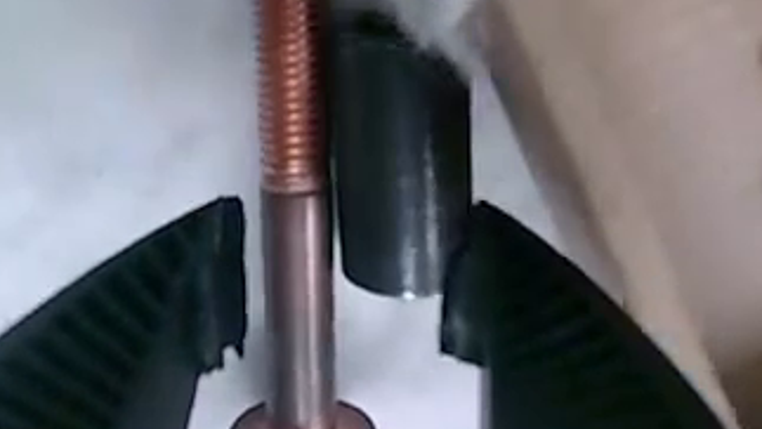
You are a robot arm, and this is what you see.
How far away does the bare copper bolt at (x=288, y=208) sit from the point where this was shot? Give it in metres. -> about 0.135 m
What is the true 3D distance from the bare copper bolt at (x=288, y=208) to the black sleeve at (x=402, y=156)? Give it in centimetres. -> about 1.8 cm
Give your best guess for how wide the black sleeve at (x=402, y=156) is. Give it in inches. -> about 0.7 in
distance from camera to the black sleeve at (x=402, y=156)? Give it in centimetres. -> about 12.6 cm
